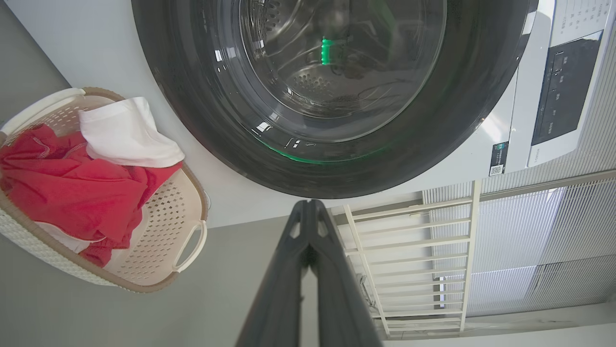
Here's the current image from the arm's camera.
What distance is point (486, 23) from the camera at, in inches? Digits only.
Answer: 10.3
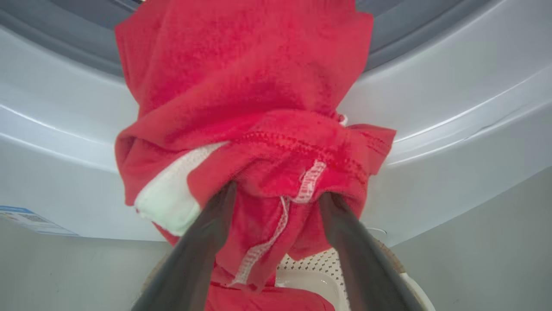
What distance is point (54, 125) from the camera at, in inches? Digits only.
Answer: 5.8
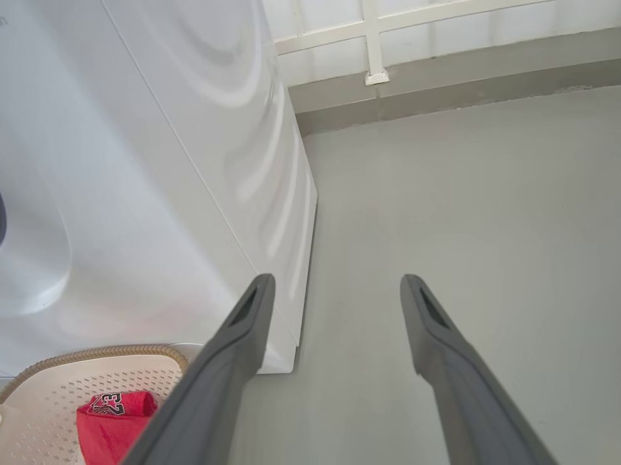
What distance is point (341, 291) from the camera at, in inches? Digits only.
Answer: 22.1
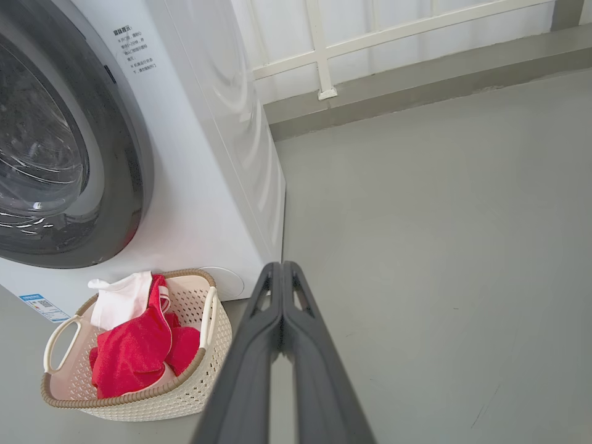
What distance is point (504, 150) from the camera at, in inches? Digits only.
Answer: 31.4
